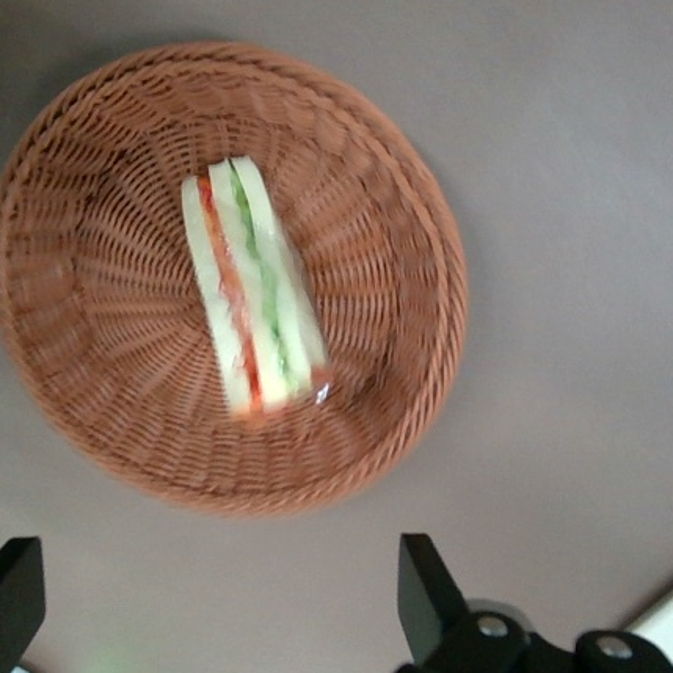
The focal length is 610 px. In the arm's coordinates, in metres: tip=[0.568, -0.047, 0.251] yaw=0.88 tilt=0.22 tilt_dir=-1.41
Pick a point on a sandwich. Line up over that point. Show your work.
Sandwich: at (251, 303)
Spot straight below the gripper: (320, 348)
Error right in the picture ≈ -0.033 m
Error up in the picture ≈ 0.024 m
Picture right, in the arm's axes = (cos(yaw), sin(yaw)) = (cos(0.88), sin(0.88)) = (0.637, 0.771)
Picture up, in the arm's axes = (-sin(yaw), cos(yaw)) = (-0.771, 0.637)
Move = error right · picture right + error up · picture up = -0.033 · (0.637, 0.771) + 0.024 · (-0.771, 0.637) = (-0.040, -0.010) m
Target = tip + move = (0.568, -0.047) + (-0.040, -0.010) = (0.528, -0.057) m
Length of the move = √((-0.040)² + (-0.010)²) = 0.041 m
Lined up to begin with (within 0.02 m)? 0.041 ≥ 0.02, so no
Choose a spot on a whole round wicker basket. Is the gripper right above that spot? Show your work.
Whole round wicker basket: at (96, 411)
Spot straight below the gripper: (320, 348)
Error right in the picture ≈ -0.160 m
Error up in the picture ≈ -0.076 m
Picture right, in the arm's axes = (cos(yaw), sin(yaw)) = (cos(0.88), sin(0.88)) = (0.637, 0.771)
Picture up, in the arm's axes = (-sin(yaw), cos(yaw)) = (-0.771, 0.637)
Move = error right · picture right + error up · picture up = -0.160 · (0.637, 0.771) + (-0.076) · (-0.771, 0.637) = (-0.043, -0.172) m
Target = tip + move = (0.568, -0.047) + (-0.043, -0.172) = (0.525, -0.219) m
Length of the move = √((-0.043)² + (-0.172)²) = 0.177 m
Lined up (within 0.02 m)? 0.177 ≥ 0.02, so no
